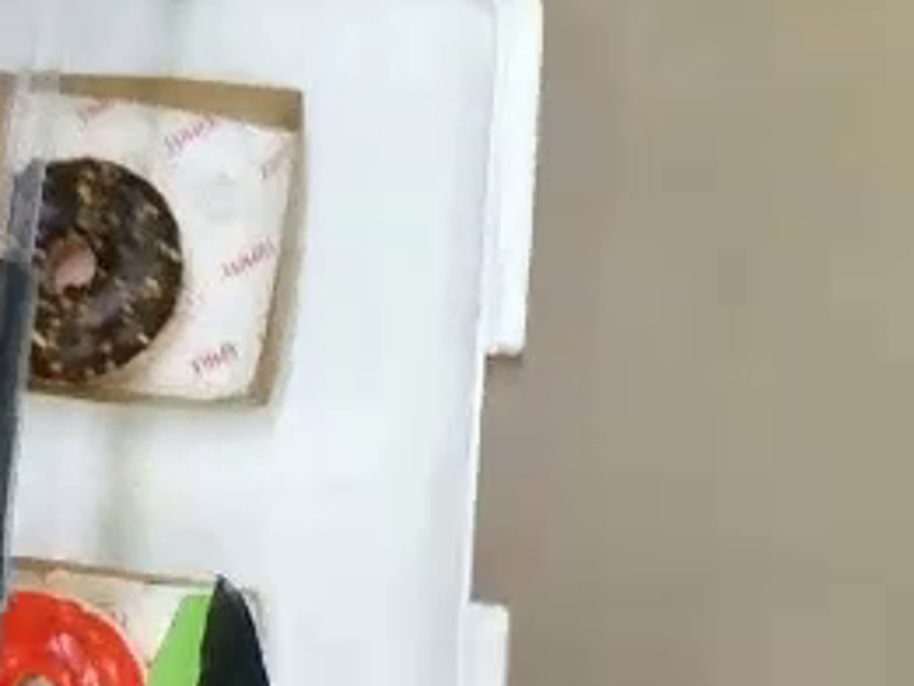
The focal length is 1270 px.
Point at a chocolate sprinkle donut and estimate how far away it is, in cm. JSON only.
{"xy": [110, 236], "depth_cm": 49.0}
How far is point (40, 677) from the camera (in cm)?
45.0
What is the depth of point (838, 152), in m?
0.529
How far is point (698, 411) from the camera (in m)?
0.506
